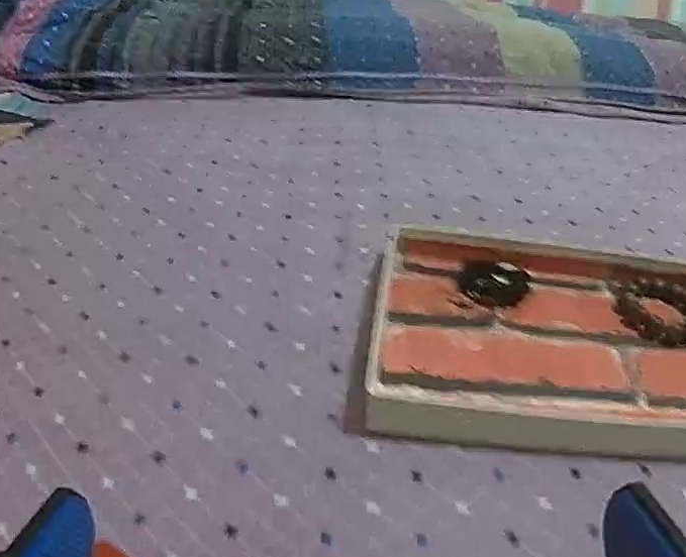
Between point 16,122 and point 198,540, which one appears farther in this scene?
point 16,122

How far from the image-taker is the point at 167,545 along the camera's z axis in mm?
309

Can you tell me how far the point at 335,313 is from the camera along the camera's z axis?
51.7 centimetres

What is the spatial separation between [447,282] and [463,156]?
0.351 m

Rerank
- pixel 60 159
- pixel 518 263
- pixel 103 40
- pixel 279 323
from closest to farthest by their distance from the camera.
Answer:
pixel 279 323 → pixel 518 263 → pixel 60 159 → pixel 103 40

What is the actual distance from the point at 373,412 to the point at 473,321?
0.159 meters

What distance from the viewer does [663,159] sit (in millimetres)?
927

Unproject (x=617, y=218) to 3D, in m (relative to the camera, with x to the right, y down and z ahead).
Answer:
(0.331, -0.075, 0.698)

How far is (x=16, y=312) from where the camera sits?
0.492 meters

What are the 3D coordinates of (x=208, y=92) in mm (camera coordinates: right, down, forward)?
(-241, -337, 1072)

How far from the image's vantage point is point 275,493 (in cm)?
35.0

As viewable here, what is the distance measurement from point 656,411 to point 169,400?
356 mm

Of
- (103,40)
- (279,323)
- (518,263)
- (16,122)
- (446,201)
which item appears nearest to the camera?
(279,323)

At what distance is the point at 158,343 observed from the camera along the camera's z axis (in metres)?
0.470

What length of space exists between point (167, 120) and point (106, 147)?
0.144 meters

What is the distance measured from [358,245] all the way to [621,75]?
80.7 centimetres

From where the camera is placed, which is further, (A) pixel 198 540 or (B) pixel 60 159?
(B) pixel 60 159

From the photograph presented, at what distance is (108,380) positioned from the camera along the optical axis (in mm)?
428

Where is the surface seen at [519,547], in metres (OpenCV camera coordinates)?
(0.100, 0.151, 0.319)

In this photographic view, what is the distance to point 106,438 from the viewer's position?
377 millimetres

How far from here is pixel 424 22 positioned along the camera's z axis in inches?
43.88

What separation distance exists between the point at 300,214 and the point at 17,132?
551 millimetres

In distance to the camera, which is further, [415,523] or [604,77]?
[604,77]
